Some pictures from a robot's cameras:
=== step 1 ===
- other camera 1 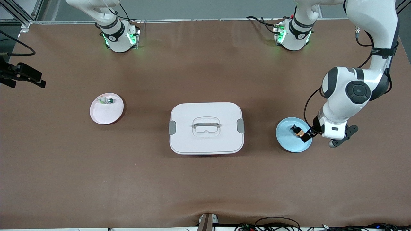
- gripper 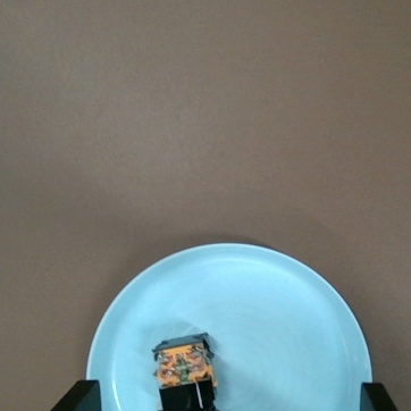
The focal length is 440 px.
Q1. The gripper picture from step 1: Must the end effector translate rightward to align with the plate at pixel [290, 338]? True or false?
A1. true

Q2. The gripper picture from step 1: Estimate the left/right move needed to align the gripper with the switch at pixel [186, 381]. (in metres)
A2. left 0.034 m

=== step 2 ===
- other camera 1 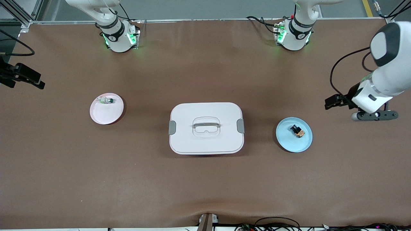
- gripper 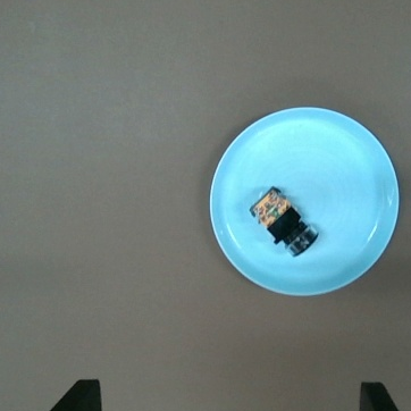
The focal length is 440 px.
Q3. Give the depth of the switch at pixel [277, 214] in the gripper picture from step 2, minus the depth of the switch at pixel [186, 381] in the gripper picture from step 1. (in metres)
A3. 0.148 m

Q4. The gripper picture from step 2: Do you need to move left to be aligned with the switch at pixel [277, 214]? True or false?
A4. false

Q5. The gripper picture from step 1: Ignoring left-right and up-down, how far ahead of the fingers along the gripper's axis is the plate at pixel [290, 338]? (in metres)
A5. 0.135 m

